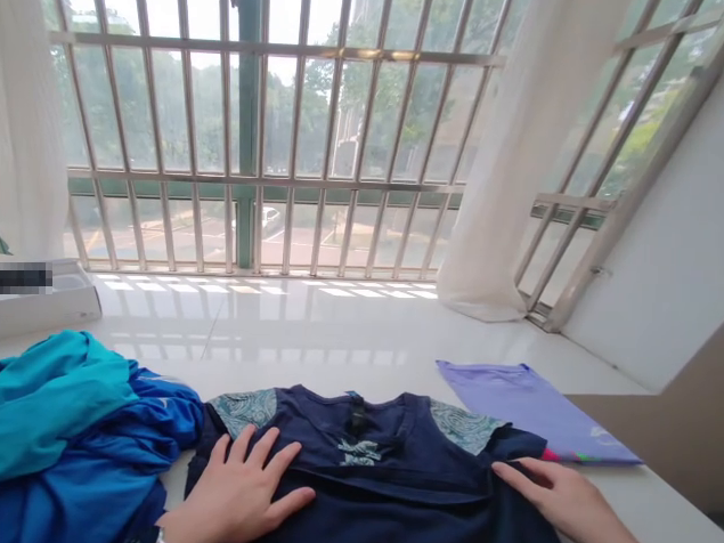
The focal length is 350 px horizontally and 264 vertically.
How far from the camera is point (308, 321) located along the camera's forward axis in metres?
1.389

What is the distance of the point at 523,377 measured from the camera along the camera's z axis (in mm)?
658

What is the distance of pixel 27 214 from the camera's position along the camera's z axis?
0.868 meters

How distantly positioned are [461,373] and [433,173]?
88.6cm

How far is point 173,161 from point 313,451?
1.067 meters

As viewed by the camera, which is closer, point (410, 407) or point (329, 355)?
point (410, 407)

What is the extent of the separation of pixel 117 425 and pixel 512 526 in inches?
17.28

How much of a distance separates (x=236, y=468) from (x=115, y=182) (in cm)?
109.7

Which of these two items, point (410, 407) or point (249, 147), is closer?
point (410, 407)

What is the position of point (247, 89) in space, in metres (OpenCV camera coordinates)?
(-0.325, -0.669, 0.990)

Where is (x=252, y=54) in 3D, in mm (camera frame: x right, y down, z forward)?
(-289, -740, 930)

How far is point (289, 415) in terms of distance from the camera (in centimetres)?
48.1

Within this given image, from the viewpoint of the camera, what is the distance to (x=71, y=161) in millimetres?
886

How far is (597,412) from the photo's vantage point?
1617 mm

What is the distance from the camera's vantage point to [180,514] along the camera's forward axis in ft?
0.904

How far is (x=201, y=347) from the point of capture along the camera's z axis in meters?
1.416

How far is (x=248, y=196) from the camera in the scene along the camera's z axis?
44.84 inches

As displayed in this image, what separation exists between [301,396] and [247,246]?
2.812 ft

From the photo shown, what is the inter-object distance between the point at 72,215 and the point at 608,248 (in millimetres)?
1496

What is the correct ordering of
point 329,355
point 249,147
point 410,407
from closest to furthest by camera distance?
point 410,407
point 249,147
point 329,355

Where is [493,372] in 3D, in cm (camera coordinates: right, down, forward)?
(22.3, 23.5, 66.6)

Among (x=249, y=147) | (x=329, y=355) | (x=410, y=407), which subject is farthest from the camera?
(x=329, y=355)
